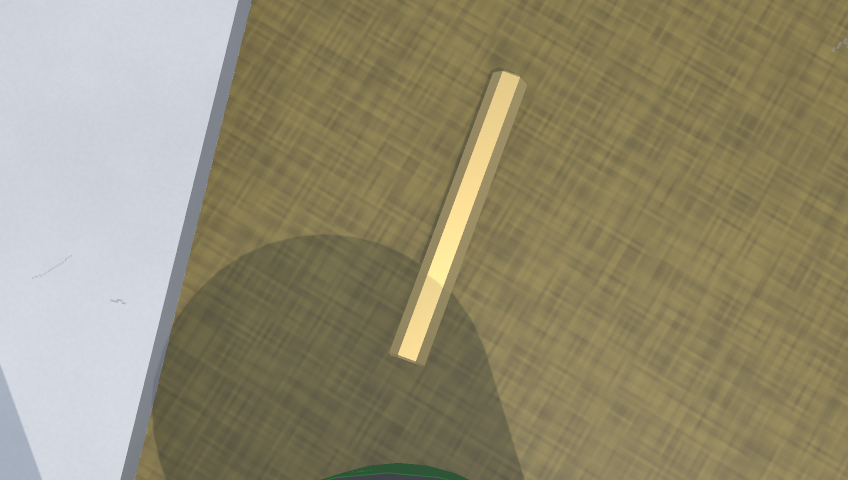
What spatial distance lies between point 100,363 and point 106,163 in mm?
40

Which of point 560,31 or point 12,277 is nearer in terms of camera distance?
point 12,277

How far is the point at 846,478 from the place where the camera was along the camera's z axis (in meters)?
0.258

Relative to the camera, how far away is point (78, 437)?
0.804 feet

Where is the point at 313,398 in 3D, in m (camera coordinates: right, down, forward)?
(-0.023, 0.032, 0.260)

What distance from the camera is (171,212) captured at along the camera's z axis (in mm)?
252

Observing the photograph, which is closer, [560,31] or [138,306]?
[138,306]

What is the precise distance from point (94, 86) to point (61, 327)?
4.9cm

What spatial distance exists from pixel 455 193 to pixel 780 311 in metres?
0.072

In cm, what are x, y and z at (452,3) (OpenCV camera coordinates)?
(0.6, -5.1, 27.4)

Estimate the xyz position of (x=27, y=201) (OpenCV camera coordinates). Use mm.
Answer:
(-79, -8, 252)

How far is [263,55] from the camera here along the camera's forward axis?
271mm

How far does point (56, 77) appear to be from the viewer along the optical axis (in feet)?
0.842

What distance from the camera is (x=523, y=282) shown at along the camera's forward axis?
0.264m

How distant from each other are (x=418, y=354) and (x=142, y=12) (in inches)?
3.53

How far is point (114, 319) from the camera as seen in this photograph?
24.9 cm

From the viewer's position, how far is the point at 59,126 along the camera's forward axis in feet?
0.837

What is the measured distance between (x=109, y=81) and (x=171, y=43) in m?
0.015

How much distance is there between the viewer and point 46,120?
0.837 ft

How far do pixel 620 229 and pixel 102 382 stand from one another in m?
0.110
